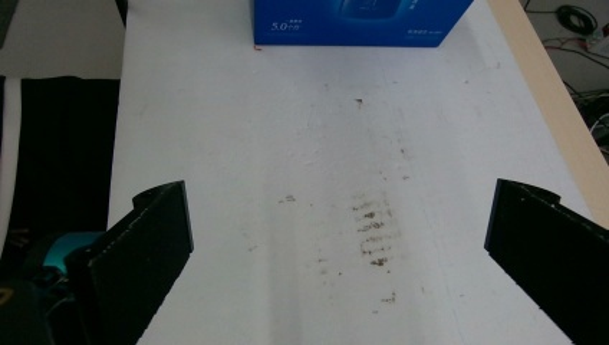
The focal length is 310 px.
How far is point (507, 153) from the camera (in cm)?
36.8
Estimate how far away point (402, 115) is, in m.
0.364
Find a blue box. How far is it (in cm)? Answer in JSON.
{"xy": [398, 23], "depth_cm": 36.7}
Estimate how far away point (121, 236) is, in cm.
6.5
